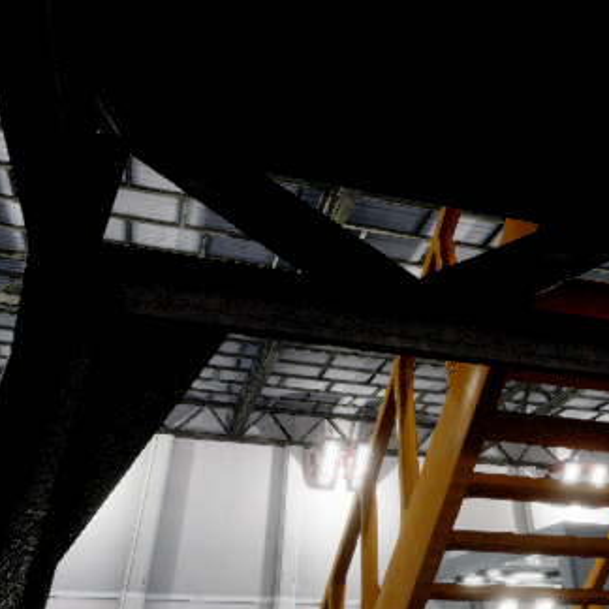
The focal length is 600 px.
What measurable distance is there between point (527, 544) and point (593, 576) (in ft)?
7.62

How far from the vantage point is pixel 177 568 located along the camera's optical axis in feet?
58.8

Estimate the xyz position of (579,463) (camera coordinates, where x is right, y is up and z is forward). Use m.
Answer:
(9.16, -5.02, 20.34)

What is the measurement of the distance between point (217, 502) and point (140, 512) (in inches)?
81.9

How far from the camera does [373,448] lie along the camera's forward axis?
4173 mm

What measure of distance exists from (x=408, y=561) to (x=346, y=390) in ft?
50.7

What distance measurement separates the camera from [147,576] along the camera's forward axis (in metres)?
17.5

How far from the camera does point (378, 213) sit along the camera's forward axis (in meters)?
10.8

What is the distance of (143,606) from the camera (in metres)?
17.4

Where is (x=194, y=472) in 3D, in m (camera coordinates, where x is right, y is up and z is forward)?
(-3.04, -4.60, 19.00)

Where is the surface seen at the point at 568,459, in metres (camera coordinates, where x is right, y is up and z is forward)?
(8.78, -4.89, 20.34)

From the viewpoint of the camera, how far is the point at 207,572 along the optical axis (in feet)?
59.1

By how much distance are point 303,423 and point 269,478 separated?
6.34ft

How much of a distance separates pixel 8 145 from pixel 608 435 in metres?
2.90

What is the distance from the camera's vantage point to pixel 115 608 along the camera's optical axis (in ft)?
56.7

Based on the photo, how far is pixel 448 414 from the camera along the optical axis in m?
3.06

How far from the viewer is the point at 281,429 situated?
2010 cm

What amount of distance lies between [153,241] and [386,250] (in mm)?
4579
